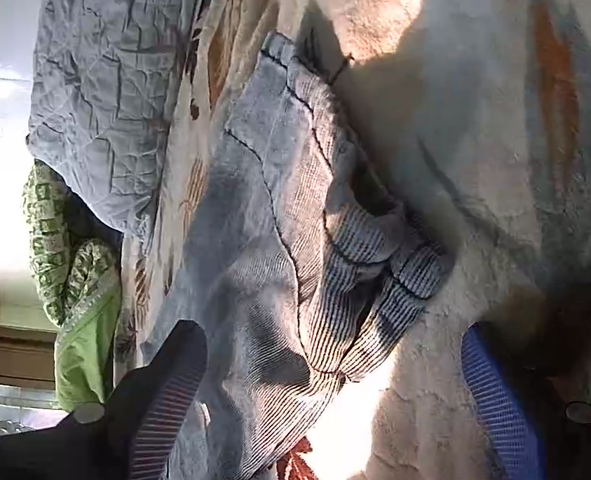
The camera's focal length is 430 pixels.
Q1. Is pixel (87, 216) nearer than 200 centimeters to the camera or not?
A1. yes

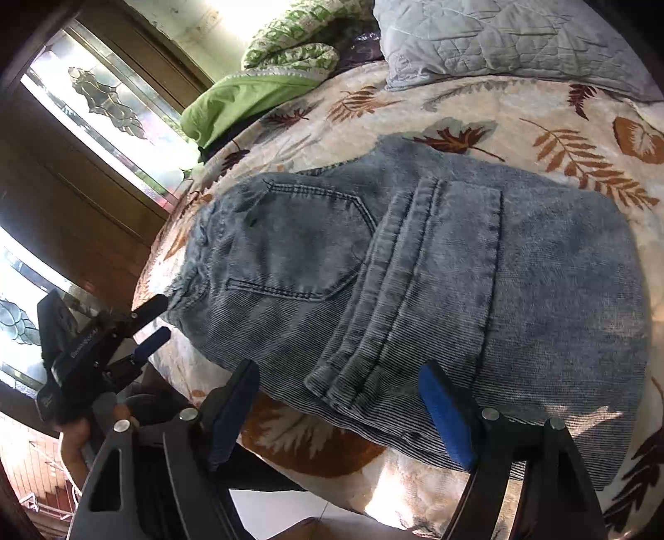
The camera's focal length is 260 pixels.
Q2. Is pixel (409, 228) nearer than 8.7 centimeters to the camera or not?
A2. no

